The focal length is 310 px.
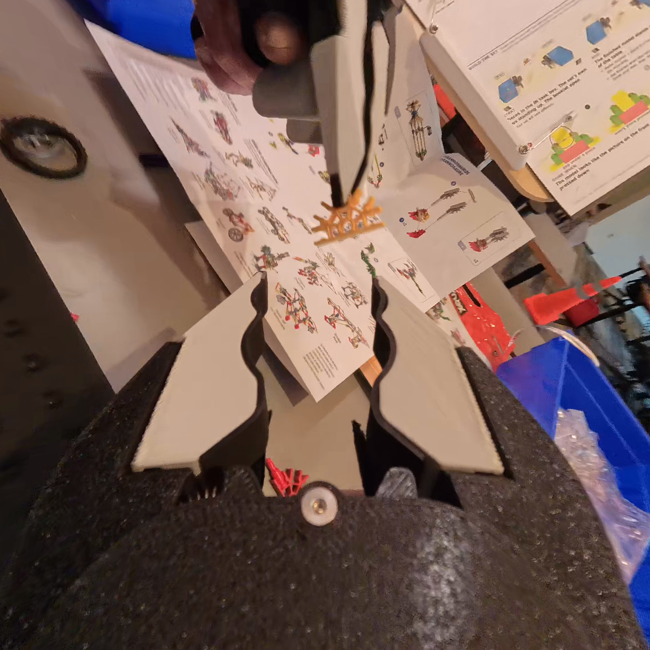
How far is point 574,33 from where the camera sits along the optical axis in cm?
37.5

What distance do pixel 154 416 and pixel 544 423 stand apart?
31.8 centimetres

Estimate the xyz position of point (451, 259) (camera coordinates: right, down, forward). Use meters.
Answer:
(0.177, -0.093, 0.424)

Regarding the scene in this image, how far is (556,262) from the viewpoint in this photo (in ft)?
5.016

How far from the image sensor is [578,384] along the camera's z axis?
0.424 meters

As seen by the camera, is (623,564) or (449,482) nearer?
(449,482)

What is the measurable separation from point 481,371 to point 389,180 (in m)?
0.441

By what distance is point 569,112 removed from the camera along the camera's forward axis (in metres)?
0.376

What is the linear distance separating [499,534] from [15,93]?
1.230ft

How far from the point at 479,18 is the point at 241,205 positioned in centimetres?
41.3

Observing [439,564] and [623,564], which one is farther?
[623,564]

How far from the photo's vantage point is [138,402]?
74 mm

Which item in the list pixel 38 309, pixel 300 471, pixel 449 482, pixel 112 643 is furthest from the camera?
pixel 300 471

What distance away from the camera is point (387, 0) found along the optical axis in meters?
0.152

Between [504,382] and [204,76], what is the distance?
0.527m

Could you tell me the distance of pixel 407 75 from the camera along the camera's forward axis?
0.399 m

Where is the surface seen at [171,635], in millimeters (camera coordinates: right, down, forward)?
(-19, 39, 41)

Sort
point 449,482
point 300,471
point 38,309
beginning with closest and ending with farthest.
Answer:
point 449,482, point 38,309, point 300,471

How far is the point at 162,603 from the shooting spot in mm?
43

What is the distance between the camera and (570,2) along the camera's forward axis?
0.375m

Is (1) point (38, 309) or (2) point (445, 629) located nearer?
(2) point (445, 629)

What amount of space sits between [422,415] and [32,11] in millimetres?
454

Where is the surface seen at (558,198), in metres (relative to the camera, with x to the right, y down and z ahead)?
(0.289, -0.158, 0.374)
